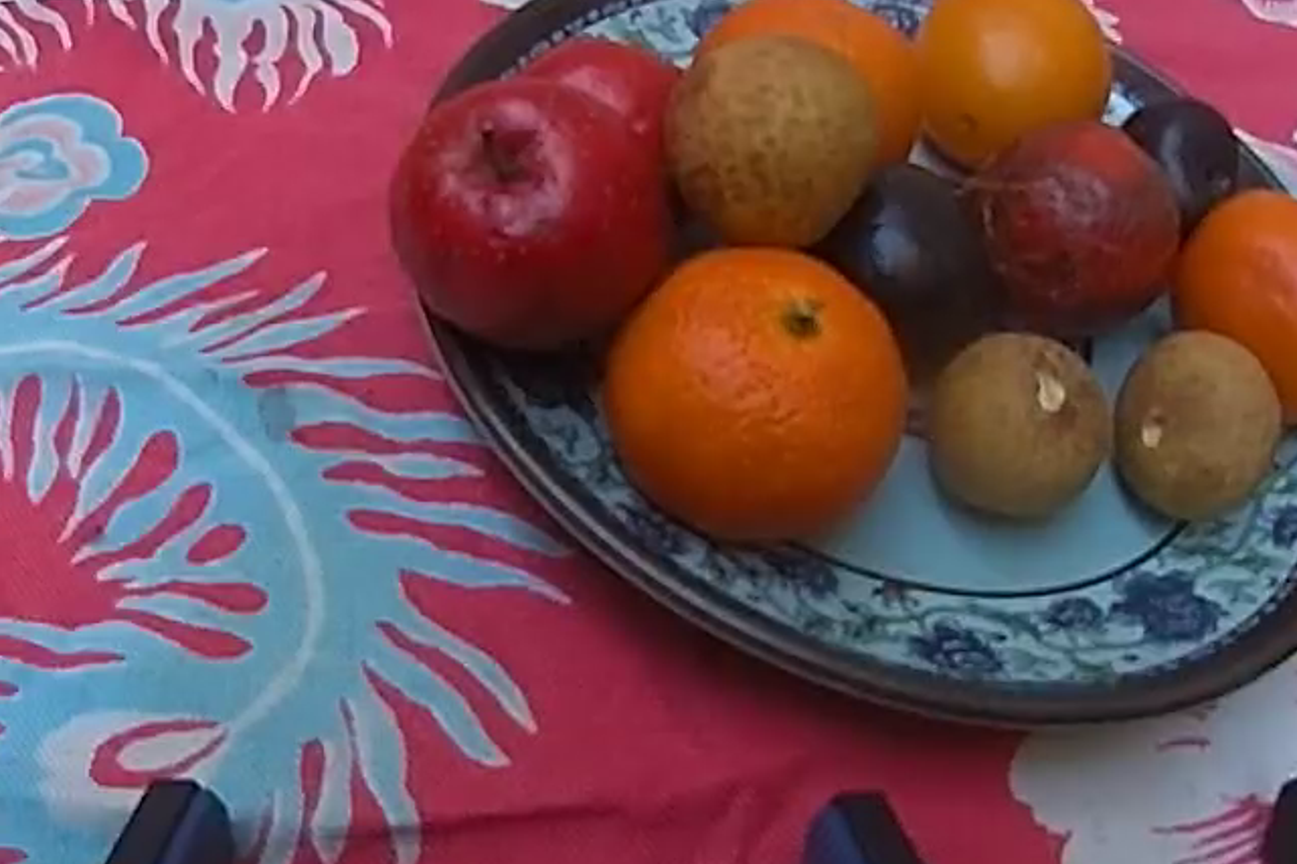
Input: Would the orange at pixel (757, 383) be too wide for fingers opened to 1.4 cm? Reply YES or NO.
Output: YES.
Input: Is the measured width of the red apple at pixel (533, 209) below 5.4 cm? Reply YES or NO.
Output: YES.
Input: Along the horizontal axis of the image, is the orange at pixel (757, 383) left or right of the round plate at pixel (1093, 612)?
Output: Left.
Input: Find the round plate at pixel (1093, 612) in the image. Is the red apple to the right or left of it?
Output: Left.
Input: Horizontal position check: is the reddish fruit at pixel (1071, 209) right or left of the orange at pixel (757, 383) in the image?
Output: Right.
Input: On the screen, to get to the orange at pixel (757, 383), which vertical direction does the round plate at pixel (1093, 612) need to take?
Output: Up.
